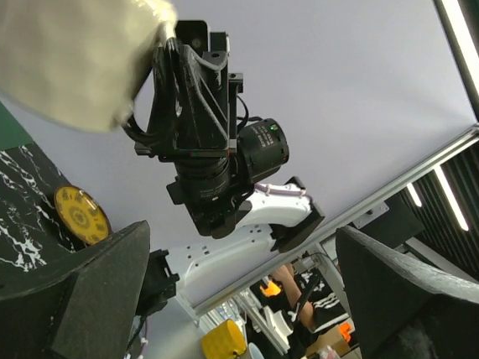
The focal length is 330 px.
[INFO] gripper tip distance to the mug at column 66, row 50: 11.8 centimeters
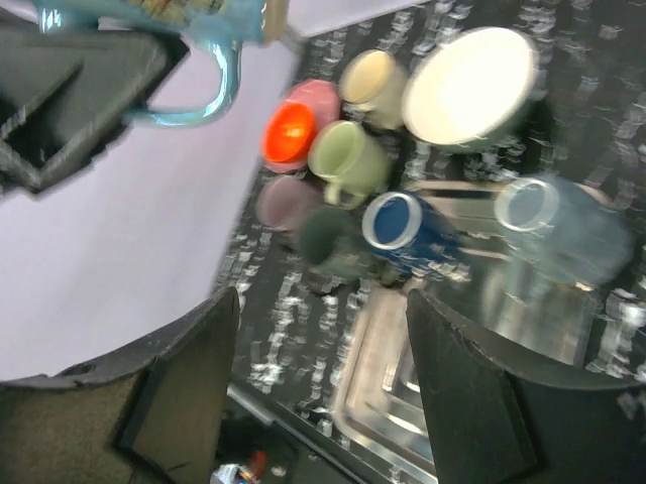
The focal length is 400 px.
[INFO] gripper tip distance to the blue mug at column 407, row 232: 30.7 centimeters
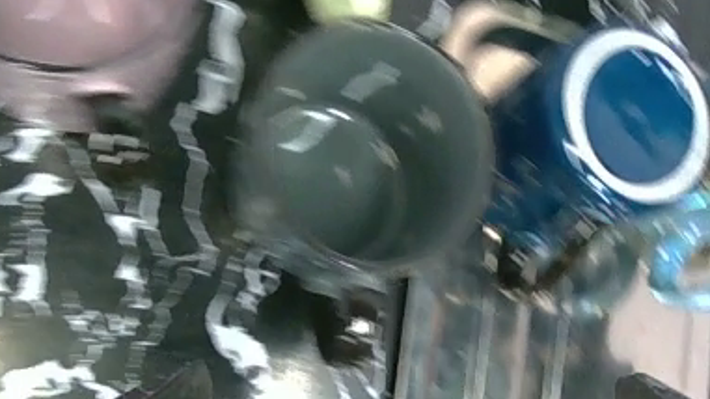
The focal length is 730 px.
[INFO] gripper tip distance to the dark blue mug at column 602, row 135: 18.3 centimeters
